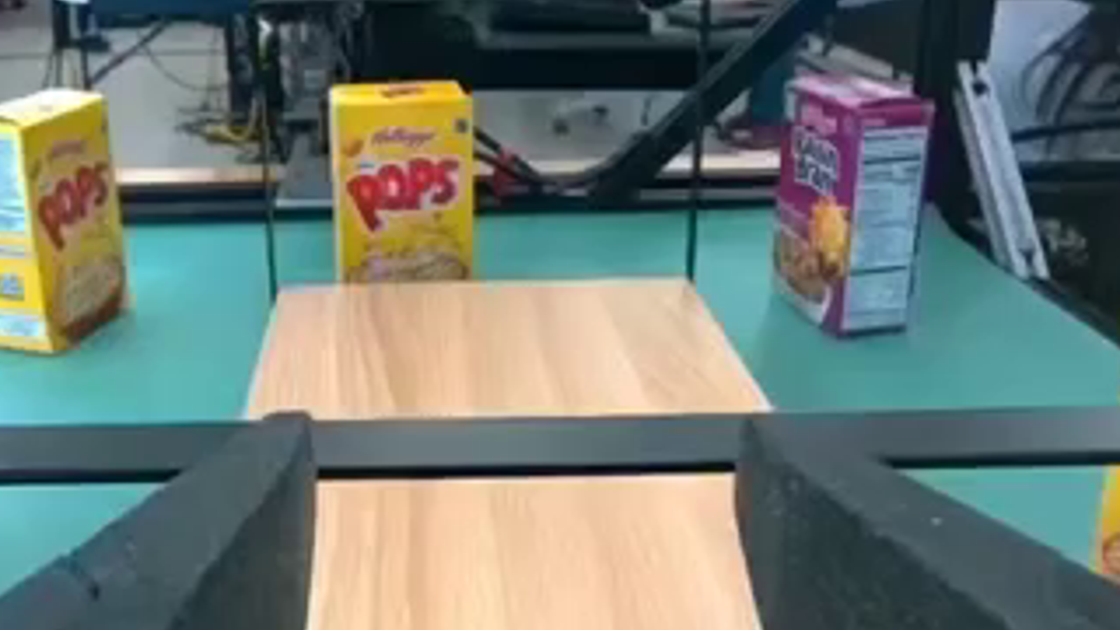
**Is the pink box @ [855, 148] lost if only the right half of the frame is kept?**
No

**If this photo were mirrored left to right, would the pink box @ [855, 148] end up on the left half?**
Yes

